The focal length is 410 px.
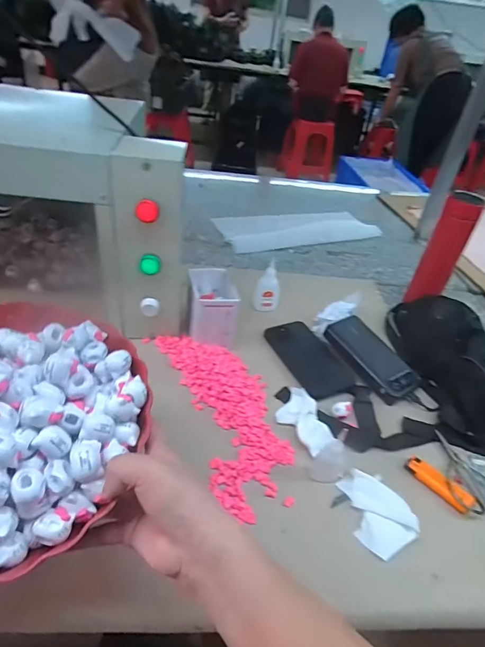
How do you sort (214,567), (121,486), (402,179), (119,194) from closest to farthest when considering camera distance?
(214,567) < (121,486) < (119,194) < (402,179)

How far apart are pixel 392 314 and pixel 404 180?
7.165ft

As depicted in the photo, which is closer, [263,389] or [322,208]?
[263,389]

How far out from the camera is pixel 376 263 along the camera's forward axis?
3.122ft

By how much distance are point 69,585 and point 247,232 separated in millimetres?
780

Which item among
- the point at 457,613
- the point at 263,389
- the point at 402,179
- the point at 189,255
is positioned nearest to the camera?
the point at 457,613

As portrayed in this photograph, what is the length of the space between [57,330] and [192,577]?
9.89 inches

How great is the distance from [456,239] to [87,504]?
70.1 cm

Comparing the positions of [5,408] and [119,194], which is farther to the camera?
[119,194]

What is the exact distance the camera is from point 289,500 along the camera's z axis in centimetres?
46.4

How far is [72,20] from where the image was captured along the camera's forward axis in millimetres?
2127

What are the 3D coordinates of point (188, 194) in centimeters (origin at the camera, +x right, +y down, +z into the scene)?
(-14.9, -35.5, 112.8)

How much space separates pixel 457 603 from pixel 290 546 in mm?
167

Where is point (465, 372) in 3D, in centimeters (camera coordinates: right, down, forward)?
(32.2, 7.1, 59.4)

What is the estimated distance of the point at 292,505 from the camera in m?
0.463

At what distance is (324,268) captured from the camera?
913mm

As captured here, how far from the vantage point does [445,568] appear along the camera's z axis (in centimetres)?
42.7

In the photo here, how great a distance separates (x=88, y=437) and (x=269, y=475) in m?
0.241

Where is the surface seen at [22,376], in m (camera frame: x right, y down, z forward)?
(-0.189, 0.045, 0.353)

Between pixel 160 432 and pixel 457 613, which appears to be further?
pixel 457 613

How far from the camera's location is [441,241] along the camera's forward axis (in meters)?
0.732

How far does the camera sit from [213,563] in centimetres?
26.9

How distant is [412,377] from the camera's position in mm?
614
